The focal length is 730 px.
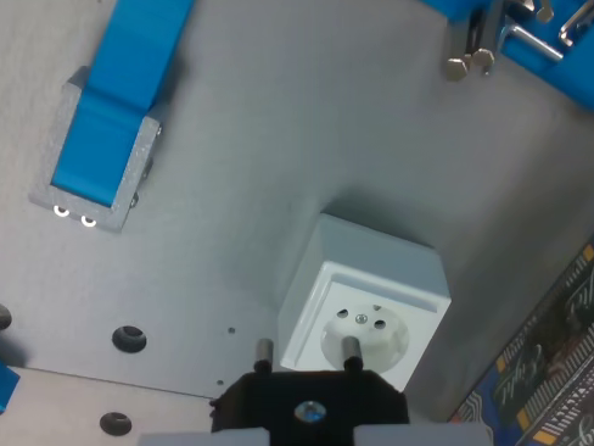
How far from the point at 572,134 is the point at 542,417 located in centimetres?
13.0

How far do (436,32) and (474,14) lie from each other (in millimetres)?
22

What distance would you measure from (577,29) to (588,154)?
0.067m

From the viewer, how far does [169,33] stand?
0.962 feet

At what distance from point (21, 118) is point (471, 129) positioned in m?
0.202

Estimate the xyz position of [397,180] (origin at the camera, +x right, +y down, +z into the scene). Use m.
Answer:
(0.047, -0.020, 0.348)

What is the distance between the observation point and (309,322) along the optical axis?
0.327m

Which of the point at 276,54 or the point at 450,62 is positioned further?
the point at 276,54

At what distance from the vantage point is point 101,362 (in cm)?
39.3

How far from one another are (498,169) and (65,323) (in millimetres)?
230

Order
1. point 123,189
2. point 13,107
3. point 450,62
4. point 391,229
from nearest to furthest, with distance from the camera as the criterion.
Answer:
point 450,62 → point 123,189 → point 13,107 → point 391,229

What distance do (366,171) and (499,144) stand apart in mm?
61

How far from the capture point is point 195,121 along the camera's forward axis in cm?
33.3

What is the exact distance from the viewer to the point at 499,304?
1.245ft

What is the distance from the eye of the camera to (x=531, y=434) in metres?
0.341

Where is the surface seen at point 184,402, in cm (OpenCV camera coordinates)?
(-6.2, 9.9, 40.6)

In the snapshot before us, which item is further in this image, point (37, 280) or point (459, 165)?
point (37, 280)

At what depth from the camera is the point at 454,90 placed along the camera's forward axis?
329 mm

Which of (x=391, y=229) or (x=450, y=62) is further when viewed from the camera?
(x=391, y=229)

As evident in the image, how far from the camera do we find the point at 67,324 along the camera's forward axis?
382mm

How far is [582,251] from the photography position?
36.2 cm

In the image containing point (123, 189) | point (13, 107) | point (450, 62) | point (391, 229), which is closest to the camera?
point (450, 62)

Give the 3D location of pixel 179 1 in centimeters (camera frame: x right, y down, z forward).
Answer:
(-4.6, -8.6, 29.3)
